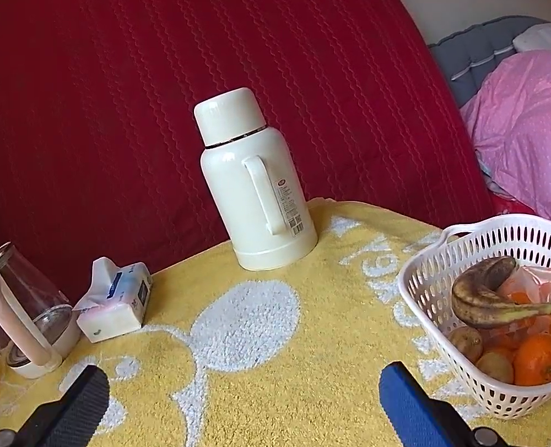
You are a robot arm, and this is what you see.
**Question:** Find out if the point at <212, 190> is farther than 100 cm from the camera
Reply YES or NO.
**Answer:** NO

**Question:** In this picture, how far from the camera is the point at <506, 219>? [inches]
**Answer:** The depth is 10.1 in.

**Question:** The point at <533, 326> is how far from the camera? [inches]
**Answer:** Depth: 6.4 in.

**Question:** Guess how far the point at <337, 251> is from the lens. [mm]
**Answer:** About 449 mm.

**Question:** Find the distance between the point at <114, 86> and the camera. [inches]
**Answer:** Maybe 35.3 in.

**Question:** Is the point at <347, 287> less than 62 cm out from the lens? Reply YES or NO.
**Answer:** YES

